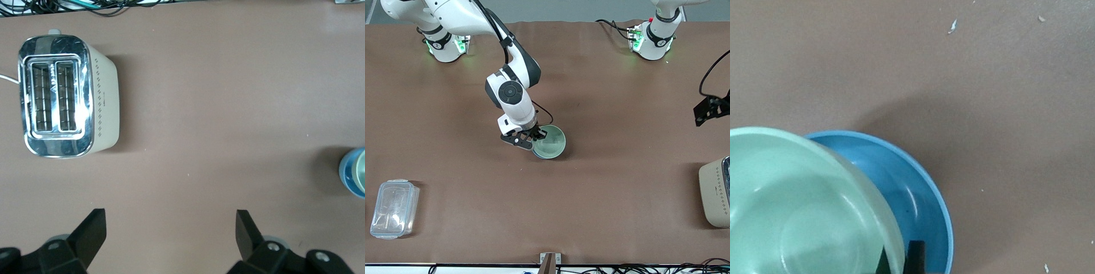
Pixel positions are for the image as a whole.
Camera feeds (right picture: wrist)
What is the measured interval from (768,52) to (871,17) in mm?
82

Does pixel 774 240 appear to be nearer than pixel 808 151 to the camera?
No

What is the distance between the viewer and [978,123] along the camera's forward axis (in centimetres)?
22.7

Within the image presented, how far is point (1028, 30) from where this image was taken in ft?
0.703

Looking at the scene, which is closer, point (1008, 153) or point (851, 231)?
point (851, 231)

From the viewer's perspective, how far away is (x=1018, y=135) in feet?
0.734

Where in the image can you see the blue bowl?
(920,197)

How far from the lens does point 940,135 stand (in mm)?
233

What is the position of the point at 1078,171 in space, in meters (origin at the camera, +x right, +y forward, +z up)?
(0.112, 0.219, -0.023)

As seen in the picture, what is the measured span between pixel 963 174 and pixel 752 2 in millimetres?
196

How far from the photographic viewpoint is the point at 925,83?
23.0 centimetres

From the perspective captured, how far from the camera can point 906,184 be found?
22.1 cm

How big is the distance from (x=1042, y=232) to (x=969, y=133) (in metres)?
0.086

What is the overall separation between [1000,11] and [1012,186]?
0.386ft

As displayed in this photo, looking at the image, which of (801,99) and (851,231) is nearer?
(851,231)

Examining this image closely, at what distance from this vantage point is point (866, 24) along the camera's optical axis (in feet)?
0.761

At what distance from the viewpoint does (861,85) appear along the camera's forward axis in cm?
23.8

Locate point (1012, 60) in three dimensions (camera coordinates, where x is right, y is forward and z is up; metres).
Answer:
(0.067, 0.219, 0.051)
